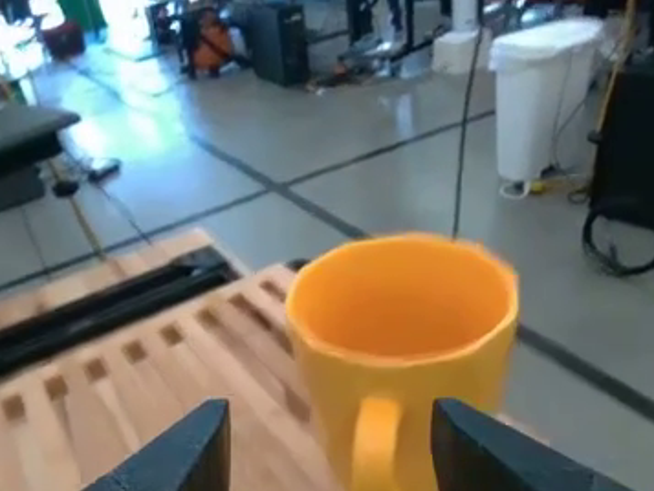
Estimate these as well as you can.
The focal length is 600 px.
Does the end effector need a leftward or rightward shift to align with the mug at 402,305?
I'd say right.

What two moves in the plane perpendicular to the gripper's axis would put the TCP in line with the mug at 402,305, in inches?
The gripper should go 1.7 inches to the right and 1.2 inches down.

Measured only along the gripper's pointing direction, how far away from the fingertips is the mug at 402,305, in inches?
Looks like 6.0 inches.

